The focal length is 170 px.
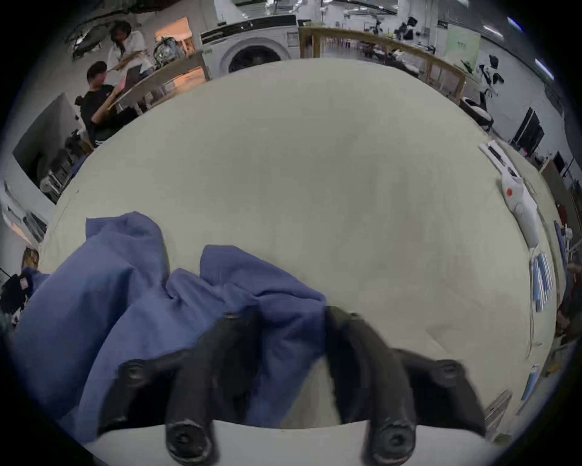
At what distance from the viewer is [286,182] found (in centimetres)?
20.7

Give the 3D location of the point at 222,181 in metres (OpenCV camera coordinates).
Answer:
(-0.092, -0.069, 0.215)

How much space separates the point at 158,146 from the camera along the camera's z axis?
0.856 feet

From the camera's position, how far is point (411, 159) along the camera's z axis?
0.633 feet

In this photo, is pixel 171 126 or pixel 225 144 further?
pixel 171 126

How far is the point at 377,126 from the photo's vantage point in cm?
21.1

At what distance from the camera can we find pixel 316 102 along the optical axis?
0.781ft

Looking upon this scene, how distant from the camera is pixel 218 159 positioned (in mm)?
224

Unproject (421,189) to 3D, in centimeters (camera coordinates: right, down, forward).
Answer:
(17.5, -5.8, 18.3)

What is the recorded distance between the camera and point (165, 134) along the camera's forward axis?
0.895ft

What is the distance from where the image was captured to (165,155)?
245mm

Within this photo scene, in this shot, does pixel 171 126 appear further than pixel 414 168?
Yes

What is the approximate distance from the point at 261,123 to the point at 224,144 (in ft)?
0.216

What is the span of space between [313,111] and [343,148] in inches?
3.49

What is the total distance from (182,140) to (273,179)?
0.214 metres

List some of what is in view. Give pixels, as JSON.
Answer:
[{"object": "shirt", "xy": [157, 309]}]

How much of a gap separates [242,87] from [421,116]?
1.280 ft

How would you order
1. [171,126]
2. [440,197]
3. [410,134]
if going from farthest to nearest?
[171,126] → [410,134] → [440,197]
